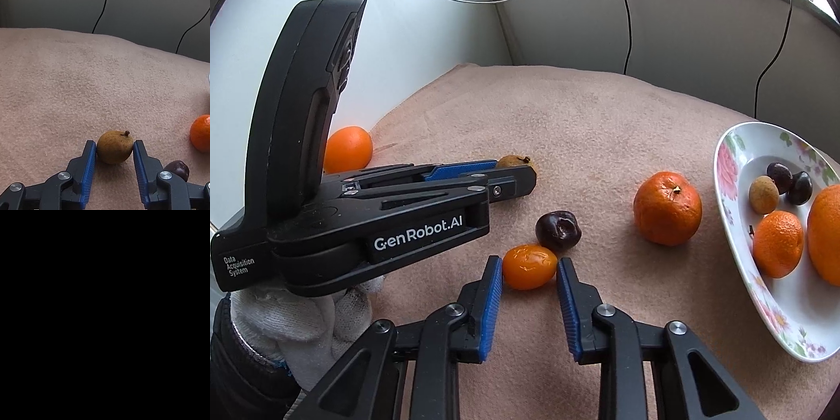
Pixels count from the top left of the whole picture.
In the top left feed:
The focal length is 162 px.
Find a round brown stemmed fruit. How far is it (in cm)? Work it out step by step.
Position in the image: (114, 146)
Opposite edges: (115, 130), (115, 164)
Span in pixels = 164 - 130 = 34 px
Real span ~ 2.6 cm
Depth = focal length * real span / span in pixels = 162 * 2.6 / 34 = 12.4 cm
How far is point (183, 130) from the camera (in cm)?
16.8
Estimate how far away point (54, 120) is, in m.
0.135
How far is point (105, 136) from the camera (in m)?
0.120
